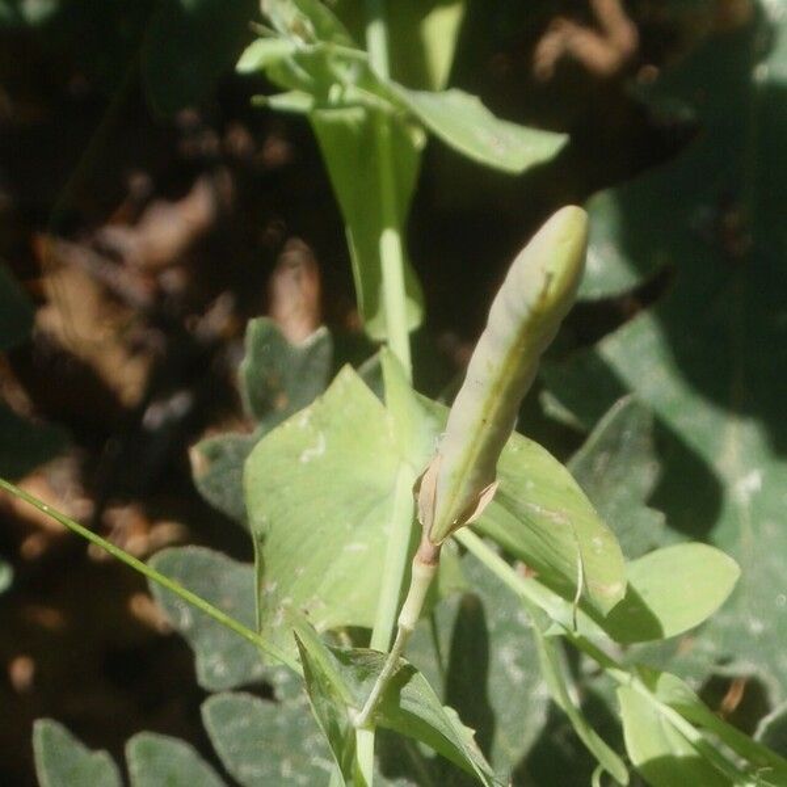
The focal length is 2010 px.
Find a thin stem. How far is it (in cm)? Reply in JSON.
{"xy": [392, 248], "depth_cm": 18.9}
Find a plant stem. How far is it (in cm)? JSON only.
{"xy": [600, 653], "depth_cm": 16.7}
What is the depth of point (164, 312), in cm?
25.3
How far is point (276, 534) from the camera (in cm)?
17.1
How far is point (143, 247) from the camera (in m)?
0.26
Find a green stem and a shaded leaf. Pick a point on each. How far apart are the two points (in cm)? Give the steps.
Green stem: pixel (394, 560), depth ≈ 16.7 cm
Shaded leaf: pixel (324, 509), depth ≈ 17.3 cm
Gap across the image ≈ 0.7 cm
Depth gap = 17.3 - 16.7 = 0.6 cm
Distance = √(gap across the image² + depth gap²) = √(0.7² + 0.6²) = 0.9 cm
